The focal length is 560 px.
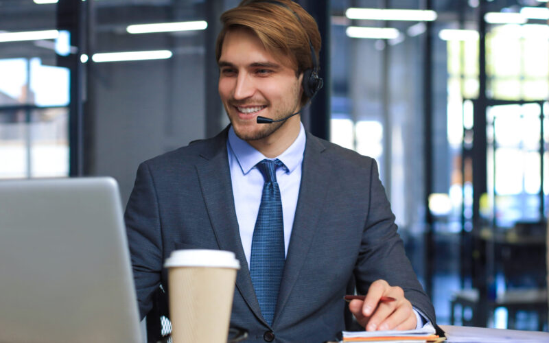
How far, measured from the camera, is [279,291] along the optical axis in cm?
130

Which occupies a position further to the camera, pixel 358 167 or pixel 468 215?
pixel 468 215

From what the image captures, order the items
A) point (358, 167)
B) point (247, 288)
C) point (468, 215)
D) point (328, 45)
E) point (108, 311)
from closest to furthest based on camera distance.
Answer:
point (108, 311) < point (247, 288) < point (358, 167) < point (328, 45) < point (468, 215)

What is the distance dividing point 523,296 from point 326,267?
4.49 meters

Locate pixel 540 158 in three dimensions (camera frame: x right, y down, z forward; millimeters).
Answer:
(2624, -132, 5539)

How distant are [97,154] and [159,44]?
710mm

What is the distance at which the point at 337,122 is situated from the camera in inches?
248

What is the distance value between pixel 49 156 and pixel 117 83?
0.55m

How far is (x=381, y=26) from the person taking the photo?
6.54 meters

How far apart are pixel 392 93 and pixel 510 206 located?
186 cm

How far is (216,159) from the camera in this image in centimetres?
147

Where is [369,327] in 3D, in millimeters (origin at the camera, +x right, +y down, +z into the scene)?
(164, 270, 970)

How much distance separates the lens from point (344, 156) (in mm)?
1585

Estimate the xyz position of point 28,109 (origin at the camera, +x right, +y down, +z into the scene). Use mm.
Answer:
(-1328, -335, 3031)

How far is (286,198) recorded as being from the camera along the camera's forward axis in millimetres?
1475

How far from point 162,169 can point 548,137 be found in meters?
5.38

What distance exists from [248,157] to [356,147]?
496 cm

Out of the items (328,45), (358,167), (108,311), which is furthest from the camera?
(328,45)

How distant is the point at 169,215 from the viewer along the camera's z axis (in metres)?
1.39

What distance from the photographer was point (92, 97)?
300cm

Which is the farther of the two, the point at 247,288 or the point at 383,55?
the point at 383,55

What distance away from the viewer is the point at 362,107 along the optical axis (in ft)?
21.2

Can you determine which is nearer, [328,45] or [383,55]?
[328,45]
